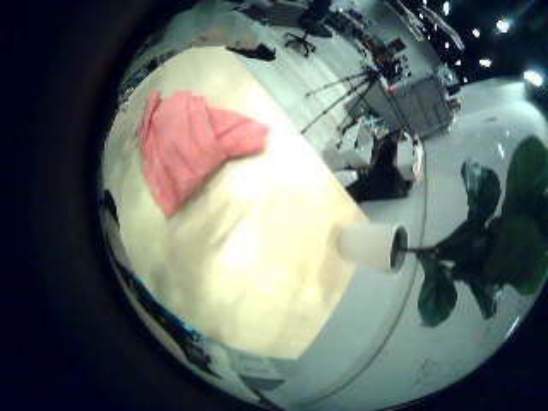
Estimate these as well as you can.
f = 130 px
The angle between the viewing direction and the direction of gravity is 15 degrees.
